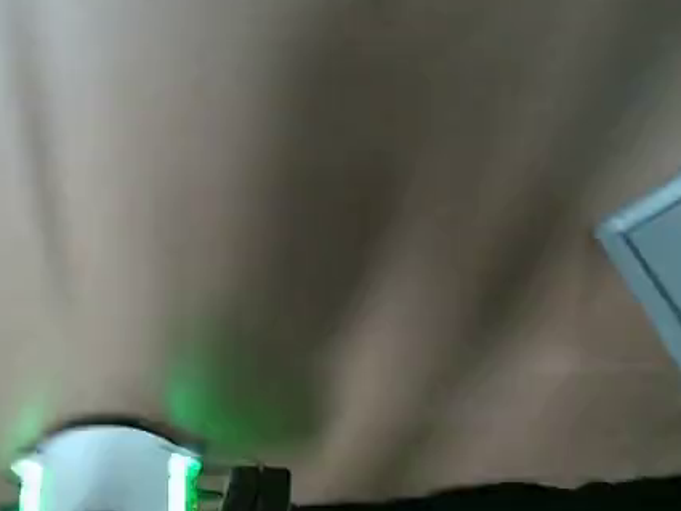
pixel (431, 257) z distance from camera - 51.2 centimeters
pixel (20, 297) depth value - 45.6 centimeters
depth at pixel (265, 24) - 34.7 centimeters
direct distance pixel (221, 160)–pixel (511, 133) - 19.6 centimeters
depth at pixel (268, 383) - 60.2 centimeters
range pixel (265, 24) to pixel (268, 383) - 36.0 centimeters
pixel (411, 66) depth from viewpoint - 38.4 centimeters
